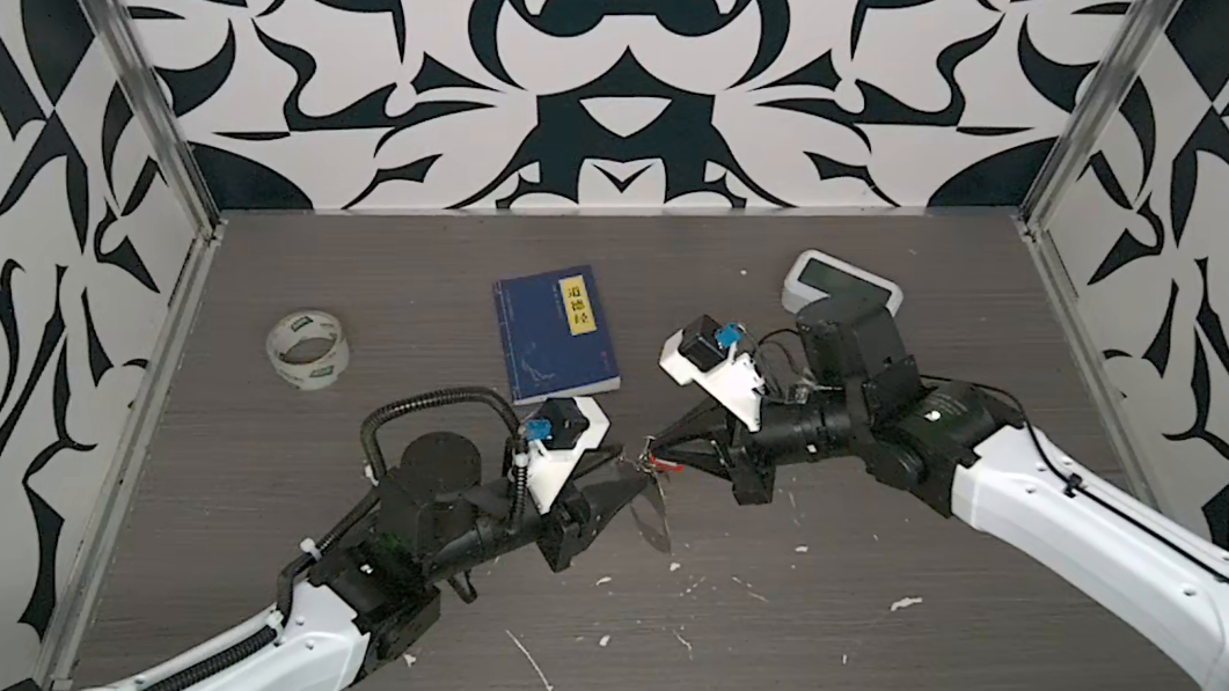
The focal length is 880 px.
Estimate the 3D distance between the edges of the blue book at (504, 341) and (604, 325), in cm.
12.6
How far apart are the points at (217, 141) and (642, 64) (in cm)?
57.7
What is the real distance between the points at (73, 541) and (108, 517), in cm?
4.2
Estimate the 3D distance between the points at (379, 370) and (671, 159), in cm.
48.9
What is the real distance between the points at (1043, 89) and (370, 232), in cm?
91.0
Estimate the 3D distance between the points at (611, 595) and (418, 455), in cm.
36.6
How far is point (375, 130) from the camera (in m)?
1.16
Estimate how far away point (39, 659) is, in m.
0.90
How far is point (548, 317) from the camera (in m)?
1.11
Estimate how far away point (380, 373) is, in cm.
105.1
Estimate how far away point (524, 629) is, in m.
0.87
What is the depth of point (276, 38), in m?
1.05
